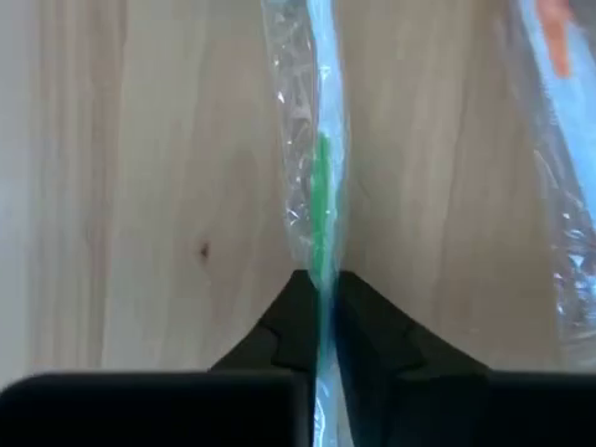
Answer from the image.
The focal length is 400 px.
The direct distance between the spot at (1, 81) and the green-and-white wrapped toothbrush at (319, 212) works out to 0.096 m.
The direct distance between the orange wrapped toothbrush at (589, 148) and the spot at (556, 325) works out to 0.043 m.
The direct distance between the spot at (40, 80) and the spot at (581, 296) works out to 0.151 m.
